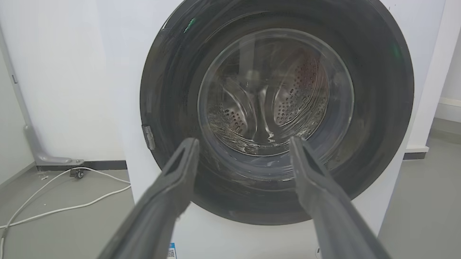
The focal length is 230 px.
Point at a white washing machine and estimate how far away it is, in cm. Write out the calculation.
Location: (261, 54)
Endpoints: (119, 119), (412, 119)
Size in the image = 412 - 119 = 293 px
Physical size ≈ 54.5 cm
Distance = focal length * physical size / size in the image = 230 * 54.5 / 293 = 42.8 cm
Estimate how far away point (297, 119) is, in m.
0.524
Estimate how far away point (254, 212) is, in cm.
49.4
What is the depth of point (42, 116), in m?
1.008
